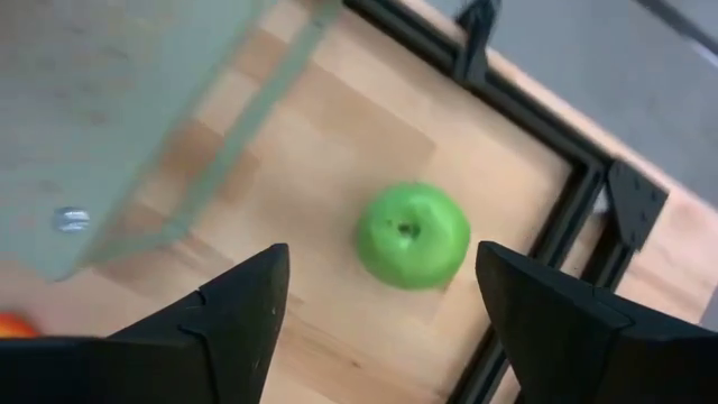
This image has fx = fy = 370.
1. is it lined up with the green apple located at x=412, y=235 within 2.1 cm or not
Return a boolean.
false
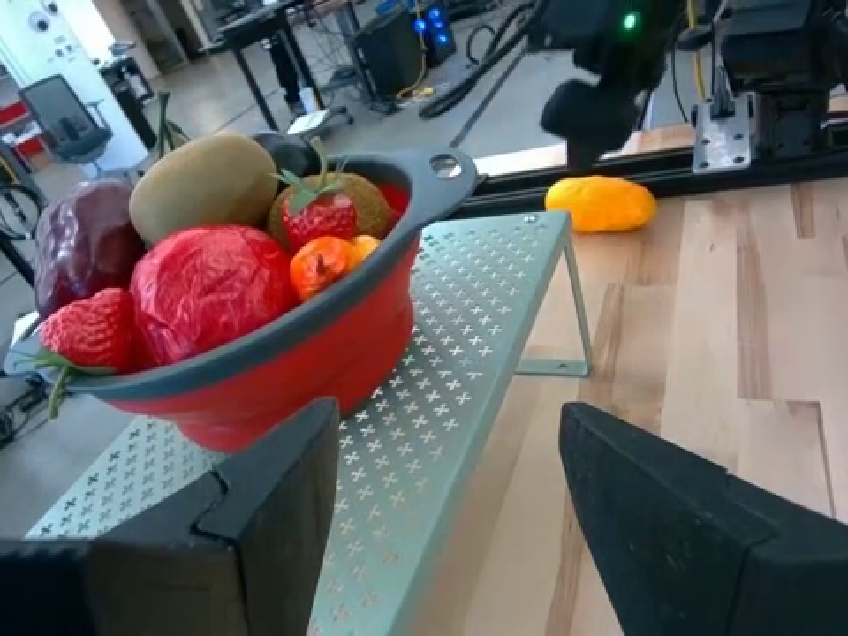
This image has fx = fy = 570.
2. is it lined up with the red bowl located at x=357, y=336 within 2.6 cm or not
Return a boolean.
false
